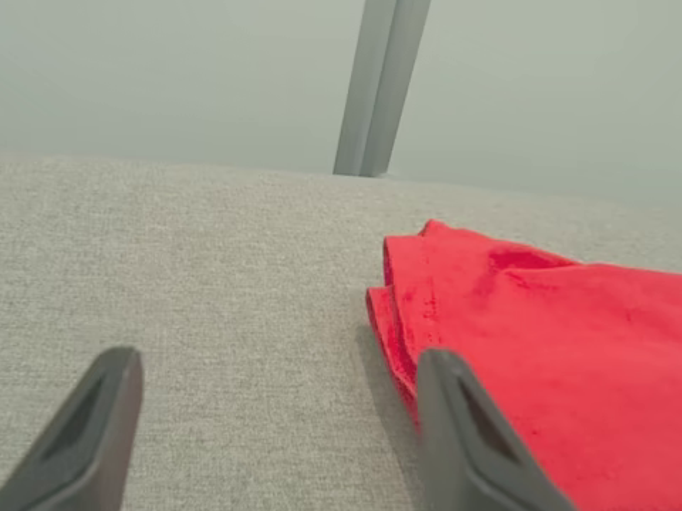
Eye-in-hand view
viewer distance to the surface at (x=343, y=188): 467 millimeters.
the surface at (x=249, y=10) range from camera: 707 millimeters.
the surface at (x=654, y=486) depth value: 224 millimeters.
the surface at (x=571, y=463) depth estimate: 228 millimeters.
the surface at (x=30, y=307) depth (from camera): 276 millimeters.
camera range to the surface at (x=604, y=286): 318 millimeters.
depth of the surface at (x=266, y=504): 216 millimeters.
